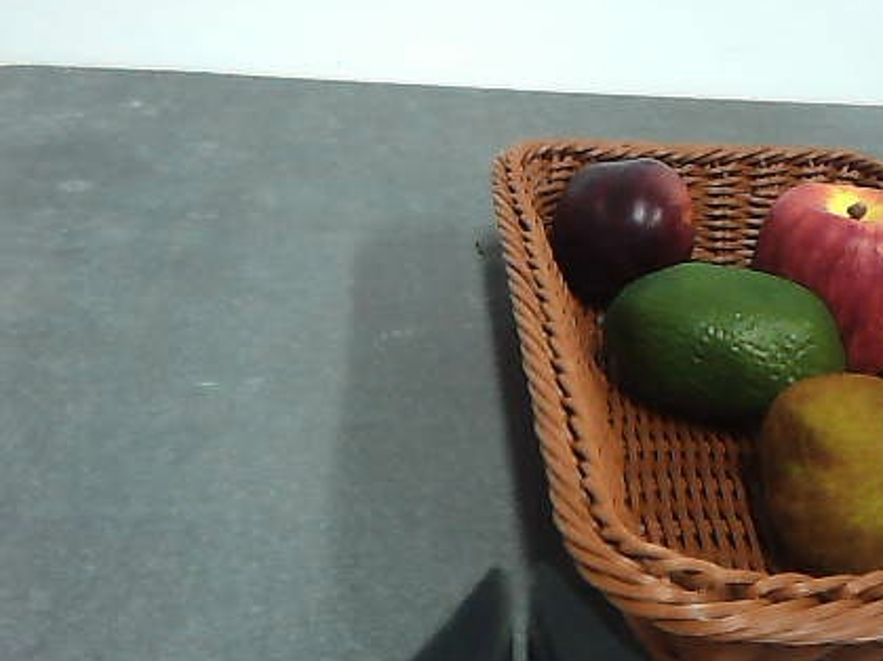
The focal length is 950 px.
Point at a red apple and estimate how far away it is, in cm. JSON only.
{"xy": [865, 247], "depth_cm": 34.8}
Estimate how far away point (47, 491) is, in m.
0.309
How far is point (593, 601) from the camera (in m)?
0.285
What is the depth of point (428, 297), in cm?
44.0
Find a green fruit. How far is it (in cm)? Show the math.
Position in the image: (704, 342)
Opposite edges: (602, 326), (844, 362)
Size in the image = √((844 - 602)² + (362 - 326)²) = 245 px
True size ≈ 8.6 cm
Distance from the camera = focal length · true size / size in the image = 950 · 8.6 / 245 = 33.3 cm
